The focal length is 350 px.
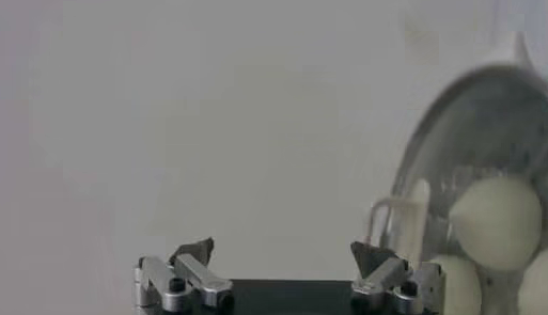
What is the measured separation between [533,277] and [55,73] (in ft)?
2.427

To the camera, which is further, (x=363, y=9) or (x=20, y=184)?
(x=363, y=9)

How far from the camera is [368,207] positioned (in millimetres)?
605

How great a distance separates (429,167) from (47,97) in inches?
25.29

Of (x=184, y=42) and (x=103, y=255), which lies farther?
(x=184, y=42)

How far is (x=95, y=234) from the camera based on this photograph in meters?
0.596

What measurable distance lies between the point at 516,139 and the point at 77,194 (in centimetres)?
63.8

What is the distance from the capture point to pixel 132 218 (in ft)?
1.973

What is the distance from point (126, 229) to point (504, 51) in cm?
76.3

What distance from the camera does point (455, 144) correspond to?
0.368 metres

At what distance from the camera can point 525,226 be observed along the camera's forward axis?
0.311 m

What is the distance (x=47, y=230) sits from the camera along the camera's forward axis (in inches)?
23.42

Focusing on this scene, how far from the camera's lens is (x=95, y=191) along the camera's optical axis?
23.94 inches

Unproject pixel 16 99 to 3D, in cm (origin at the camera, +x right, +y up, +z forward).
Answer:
(-46.8, 10.4, 63.0)

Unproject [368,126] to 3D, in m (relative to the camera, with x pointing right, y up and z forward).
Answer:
(0.168, 0.055, 0.634)

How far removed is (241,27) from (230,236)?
1.265 ft

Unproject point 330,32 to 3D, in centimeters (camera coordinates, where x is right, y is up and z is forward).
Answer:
(10.6, 23.4, 66.9)

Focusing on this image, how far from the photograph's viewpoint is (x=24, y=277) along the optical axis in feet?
1.902

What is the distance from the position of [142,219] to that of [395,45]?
1.830 feet

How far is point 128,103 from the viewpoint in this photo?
0.636 meters
